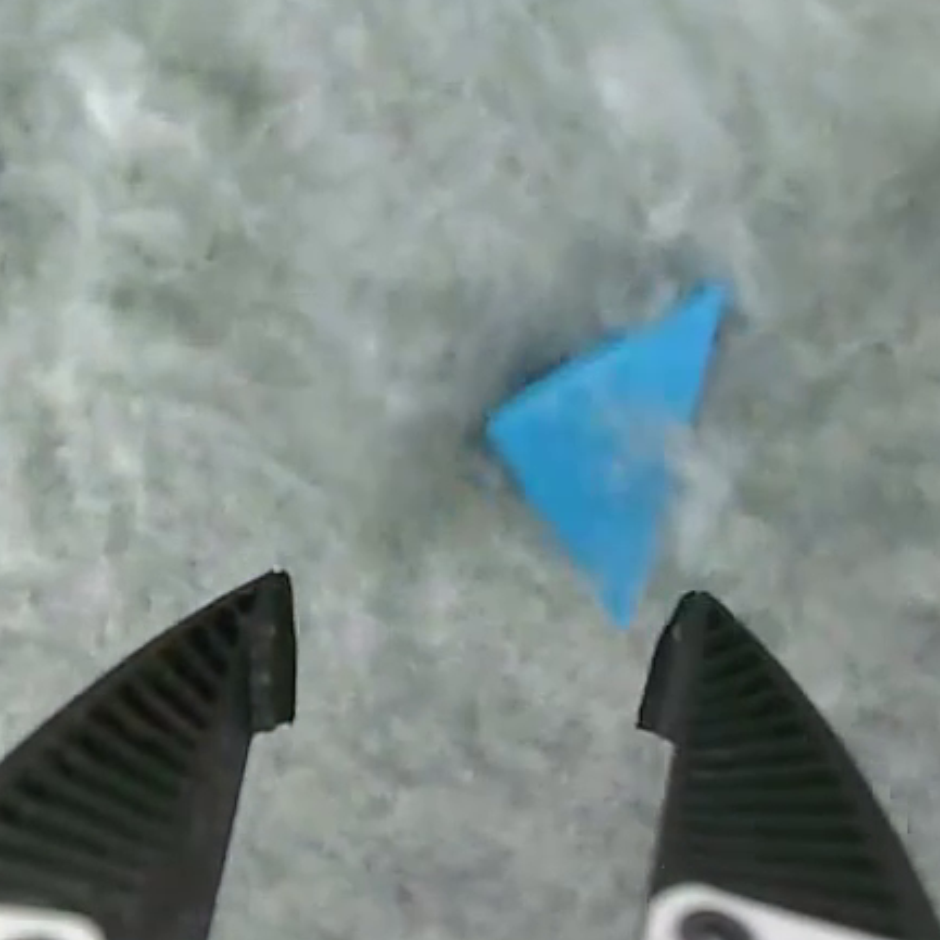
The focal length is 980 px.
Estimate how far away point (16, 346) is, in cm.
13.1
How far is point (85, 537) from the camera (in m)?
0.142
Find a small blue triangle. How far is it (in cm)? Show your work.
Pixel: (613, 441)
Opposite edges: (501, 404), (665, 454)
Size in pixels = √((665 − 501)² + (454 − 404)²) = 171 px
True size ≈ 2.4 cm
Distance = focal length × true size ÷ size in pixels = 980 × 2.4 ÷ 171 = 13.8 cm
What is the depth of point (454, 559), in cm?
14.4
